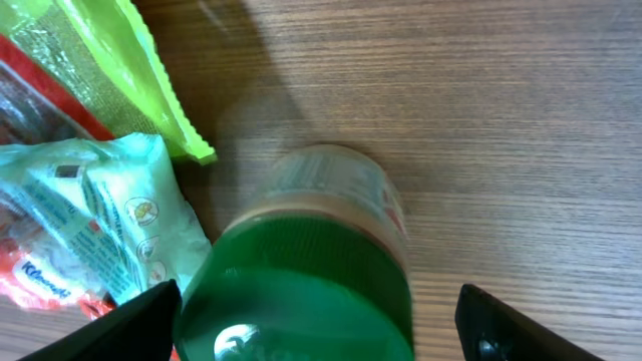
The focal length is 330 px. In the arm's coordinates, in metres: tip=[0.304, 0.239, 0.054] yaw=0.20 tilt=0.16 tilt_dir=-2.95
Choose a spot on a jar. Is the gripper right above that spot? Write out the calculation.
Jar: pixel (297, 296)
Spot straight below the gripper: (317, 298)
Error right in the picture ≈ -0.002 m
Error up in the picture ≈ 0.017 m
Picture right, in the arm's axes = (cos(yaw), sin(yaw)) = (cos(0.20), sin(0.20)) = (0.980, 0.199)
Picture up, in the arm's axes = (-sin(yaw), cos(yaw)) = (-0.199, 0.980)
Move = error right · picture right + error up · picture up = -0.002 · (0.980, 0.199) + 0.017 · (-0.199, 0.980) = (-0.005, 0.016) m
New position = tip + move = (0.304, 0.239) + (-0.005, 0.016) = (0.299, 0.255) m
Distance to move = √((-0.005)² + 0.016²) = 0.017 m
Lined up (within 0.02 m)? 0.017 < 0.02, so yes
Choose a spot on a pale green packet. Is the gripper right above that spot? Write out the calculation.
Pale green packet: pixel (94, 189)
Spot straight below the gripper: (317, 298)
Error right in the picture ≈ -0.092 m
Error up in the picture ≈ 0.015 m
Picture right, in the arm's axes = (cos(yaw), sin(yaw)) = (cos(0.20), sin(0.20)) = (0.980, 0.199)
Picture up, in the arm's axes = (-sin(yaw), cos(yaw)) = (-0.199, 0.980)
Move = error right · picture right + error up · picture up = -0.092 · (0.980, 0.199) + 0.015 · (-0.199, 0.980) = (-0.093, -0.004) m
New position = tip + move = (0.304, 0.239) + (-0.093, -0.004) = (0.211, 0.235) m
Distance to move = √((-0.093)² + (-0.004)²) = 0.093 m
Lined up (within 0.02 m)? 0.093 ≥ 0.02, so no
